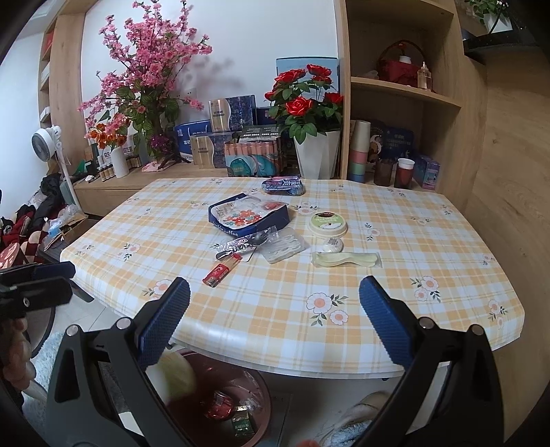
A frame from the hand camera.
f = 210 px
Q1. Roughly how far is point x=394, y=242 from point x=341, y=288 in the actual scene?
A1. That's roughly 7.3 inches.

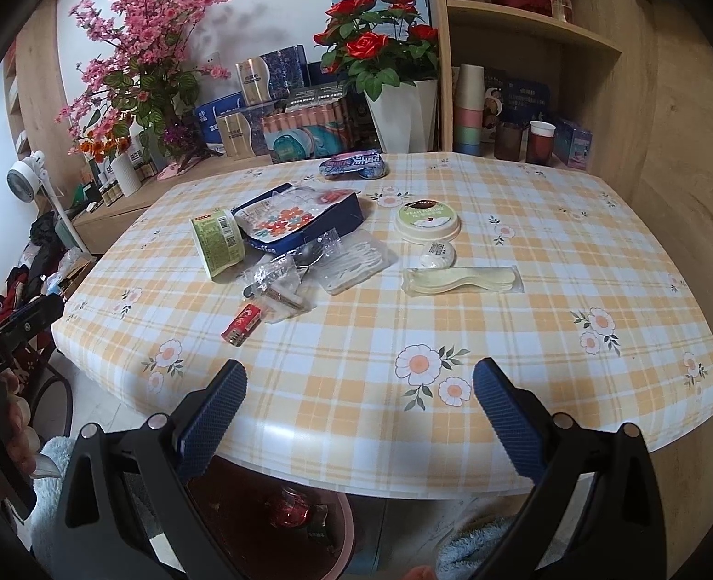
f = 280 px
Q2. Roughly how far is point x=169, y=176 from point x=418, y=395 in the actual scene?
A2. That's roughly 46.3 inches.

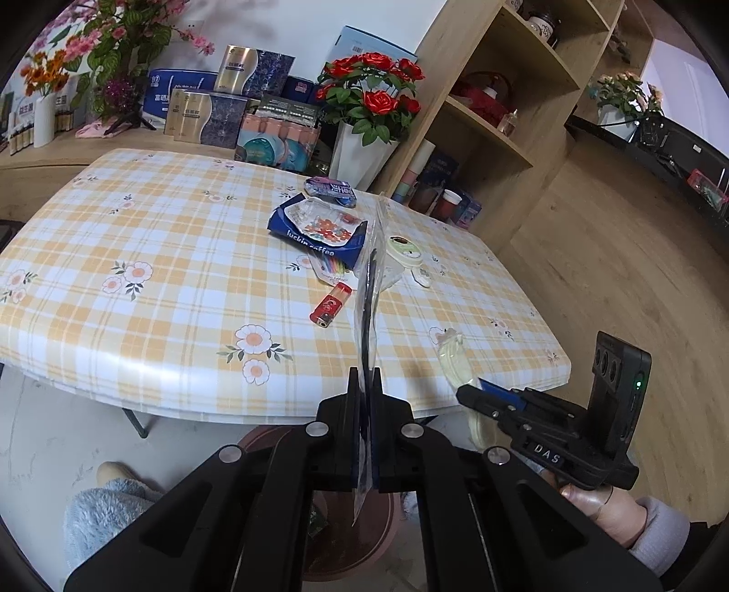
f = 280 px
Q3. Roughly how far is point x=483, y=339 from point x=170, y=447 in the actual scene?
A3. That's roughly 29.3 inches.

